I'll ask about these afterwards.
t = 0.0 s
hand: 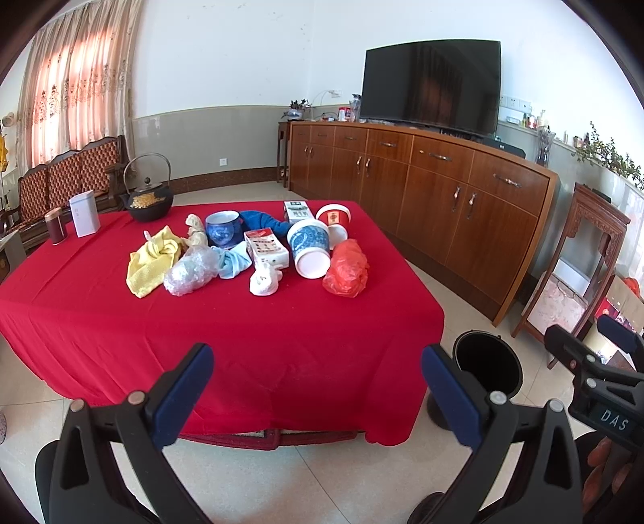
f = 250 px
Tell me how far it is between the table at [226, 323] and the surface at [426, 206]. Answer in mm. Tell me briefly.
1230 millimeters
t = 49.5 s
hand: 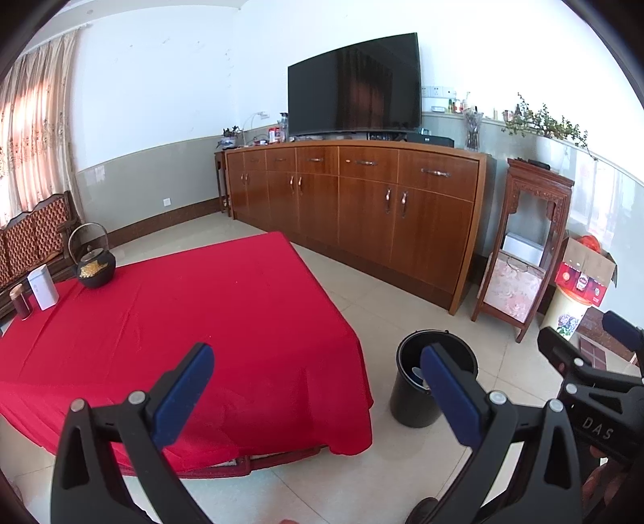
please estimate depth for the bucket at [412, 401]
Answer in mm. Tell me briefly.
About 549 millimeters.
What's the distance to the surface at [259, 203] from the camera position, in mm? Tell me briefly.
Somewhere near 2060 millimeters.
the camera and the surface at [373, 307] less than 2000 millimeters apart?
yes
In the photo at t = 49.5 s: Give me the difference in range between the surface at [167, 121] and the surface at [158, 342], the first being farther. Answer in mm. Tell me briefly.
Close to 1623 millimeters.
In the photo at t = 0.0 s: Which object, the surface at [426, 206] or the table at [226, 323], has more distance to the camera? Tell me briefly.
The surface at [426, 206] is the farther one.
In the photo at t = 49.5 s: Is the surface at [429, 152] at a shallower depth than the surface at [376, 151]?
yes
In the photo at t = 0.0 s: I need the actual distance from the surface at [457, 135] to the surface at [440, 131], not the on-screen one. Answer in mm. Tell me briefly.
Looks like 127 millimeters.
